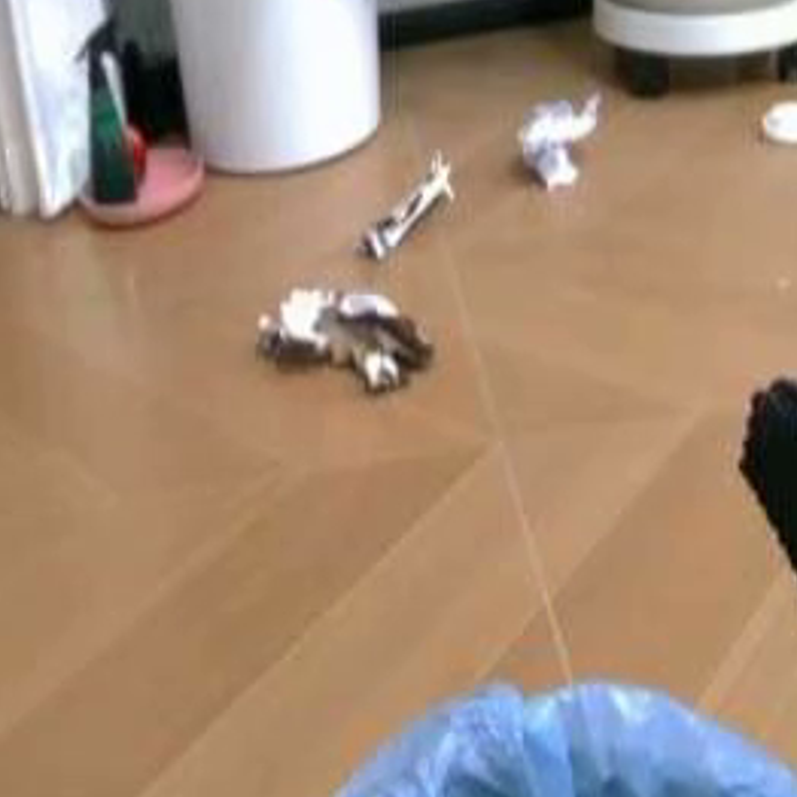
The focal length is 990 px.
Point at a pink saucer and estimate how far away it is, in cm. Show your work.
Location: (174, 177)
Edge pixels: (99, 224), (195, 160)
Size in the image = √((195 − 99)² + (224 − 160)²) = 115 px
True size ≈ 20.0 cm
Distance from the camera = focal length × true size ÷ size in the image = 990 × 20.0 ÷ 115 = 172.2 cm
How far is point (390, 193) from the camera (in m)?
1.52
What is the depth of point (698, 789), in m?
0.37
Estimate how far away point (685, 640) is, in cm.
77.2
